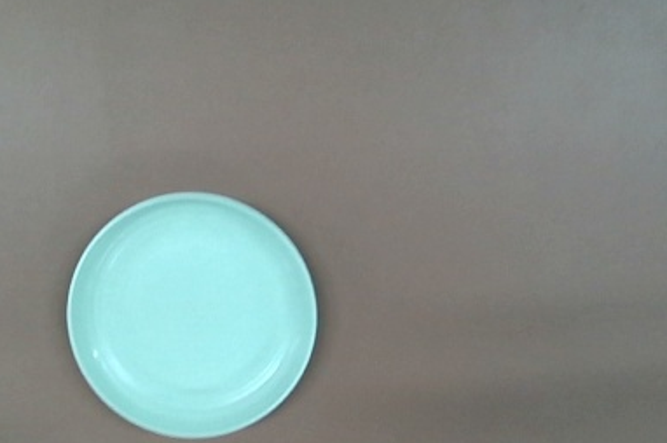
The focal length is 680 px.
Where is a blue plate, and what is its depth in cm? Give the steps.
Pixel: (191, 313)
Edges: (68, 316), (315, 316)
Apparent size = 315 − 68 = 247 px
True size ≈ 19.7 cm
Depth = focal length × true size / apparent size = 680 × 19.7 / 247 = 54.2 cm
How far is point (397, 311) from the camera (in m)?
0.562
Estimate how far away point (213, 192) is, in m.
0.546
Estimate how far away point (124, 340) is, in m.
0.562
